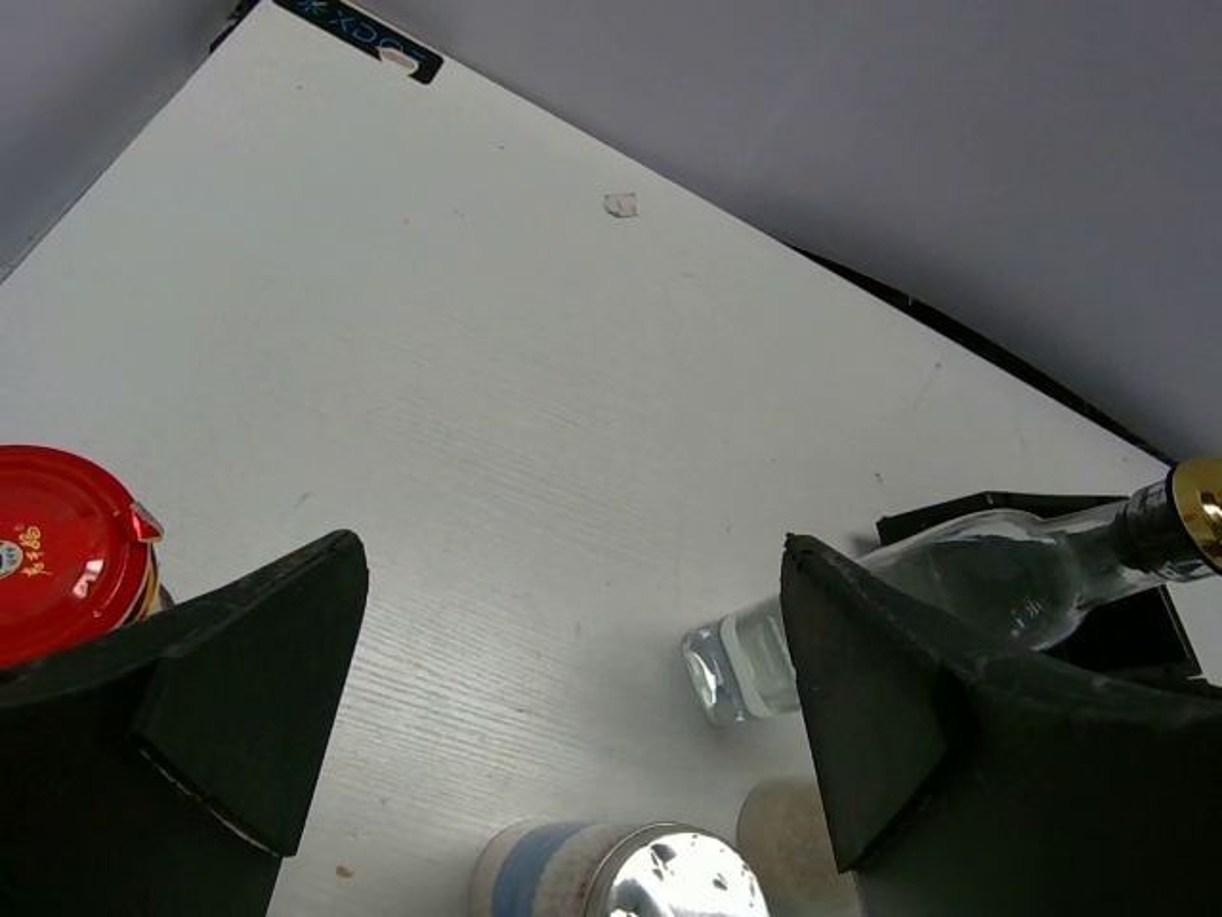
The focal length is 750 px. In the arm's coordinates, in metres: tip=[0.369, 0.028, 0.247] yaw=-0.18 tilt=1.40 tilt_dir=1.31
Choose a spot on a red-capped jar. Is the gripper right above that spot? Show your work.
Red-capped jar: at (79, 562)
Going straight down, the gripper lands at: (372, 728)
Gap right in the image ≈ -0.103 m
Gap up in the image ≈ 0.016 m
Image right, in the arm's axes = (cos(yaw), sin(yaw)) = (cos(-0.18), sin(-0.18)) = (0.984, -0.179)
Image up, in the arm's axes = (-sin(yaw), cos(yaw)) = (0.179, 0.984)
Move = gap right · image right + gap up · image up = -0.103 · (0.984, -0.179) + 0.016 · (0.179, 0.984) = (-0.098, 0.034) m
New position = tip + move = (0.369, 0.028) + (-0.098, 0.034) = (0.271, 0.062) m
Distance to move = √((-0.098)² + 0.034²) = 0.104 m
Lined up (within 0.02 m)? 0.104 ≥ 0.02, so no
